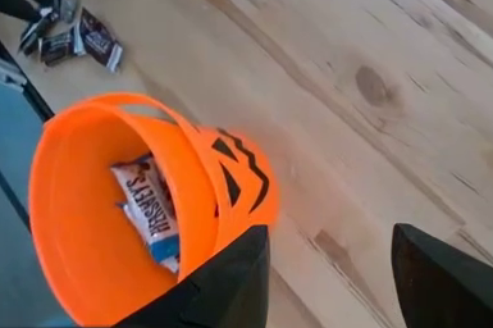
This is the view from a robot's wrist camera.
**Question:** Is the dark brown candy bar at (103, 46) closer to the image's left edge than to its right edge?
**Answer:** Yes.

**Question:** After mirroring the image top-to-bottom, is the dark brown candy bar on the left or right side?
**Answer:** Left.

